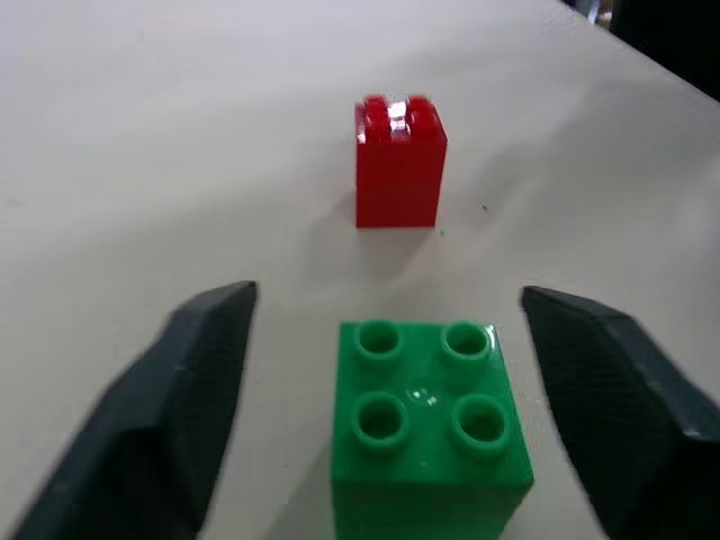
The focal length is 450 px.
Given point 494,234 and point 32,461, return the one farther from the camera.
Point 494,234
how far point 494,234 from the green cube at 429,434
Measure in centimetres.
Around 11 cm
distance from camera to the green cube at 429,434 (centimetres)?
Around 8 cm
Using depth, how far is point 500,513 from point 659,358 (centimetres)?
Around 4 cm
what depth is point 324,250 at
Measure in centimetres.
Around 17 cm
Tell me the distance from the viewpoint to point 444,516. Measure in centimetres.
Around 8 cm
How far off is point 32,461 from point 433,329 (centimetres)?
Around 10 cm
